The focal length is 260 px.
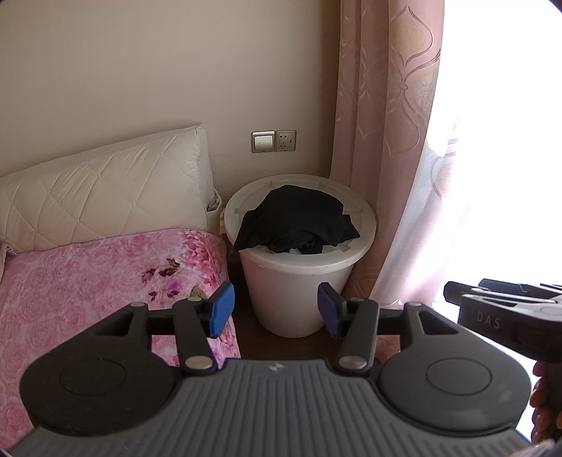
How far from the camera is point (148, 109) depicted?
2.472 ft

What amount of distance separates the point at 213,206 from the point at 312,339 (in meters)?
0.671

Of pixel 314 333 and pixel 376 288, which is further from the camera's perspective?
pixel 314 333

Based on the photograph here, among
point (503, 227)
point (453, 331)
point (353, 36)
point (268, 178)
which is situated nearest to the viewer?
point (453, 331)

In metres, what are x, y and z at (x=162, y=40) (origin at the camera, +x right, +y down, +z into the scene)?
(-0.371, -0.613, 0.634)

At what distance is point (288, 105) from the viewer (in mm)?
895

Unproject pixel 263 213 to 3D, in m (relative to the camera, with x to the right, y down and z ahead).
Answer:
(-0.039, -0.048, 0.722)

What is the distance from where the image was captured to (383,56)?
53.2 cm

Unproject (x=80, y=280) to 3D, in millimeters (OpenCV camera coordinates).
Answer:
(-579, 146, 616)

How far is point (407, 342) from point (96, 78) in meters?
1.003

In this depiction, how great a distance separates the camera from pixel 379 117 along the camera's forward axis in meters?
0.647

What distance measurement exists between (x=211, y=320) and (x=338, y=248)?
0.627 metres

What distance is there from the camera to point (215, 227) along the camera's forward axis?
89.1 centimetres

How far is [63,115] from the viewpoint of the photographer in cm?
63.2

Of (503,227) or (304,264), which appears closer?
(503,227)

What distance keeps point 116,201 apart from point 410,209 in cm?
82.1

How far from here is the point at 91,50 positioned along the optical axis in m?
0.555

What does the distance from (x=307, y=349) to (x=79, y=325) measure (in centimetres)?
84.1

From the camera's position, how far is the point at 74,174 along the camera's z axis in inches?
26.31

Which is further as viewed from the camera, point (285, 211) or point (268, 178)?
point (268, 178)

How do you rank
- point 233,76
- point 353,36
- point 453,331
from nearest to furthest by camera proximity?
point 453,331
point 353,36
point 233,76

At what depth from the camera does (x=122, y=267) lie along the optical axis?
65.7cm

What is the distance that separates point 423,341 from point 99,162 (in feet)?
3.002
